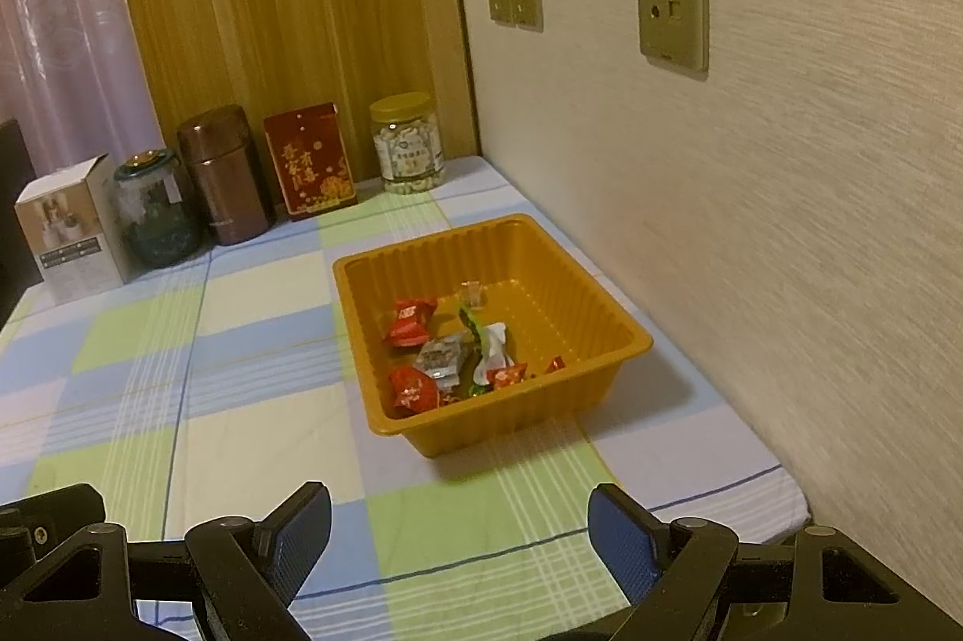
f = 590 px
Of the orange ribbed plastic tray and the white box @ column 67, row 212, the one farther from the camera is the white box.
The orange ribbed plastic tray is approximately 0.212 m in width.
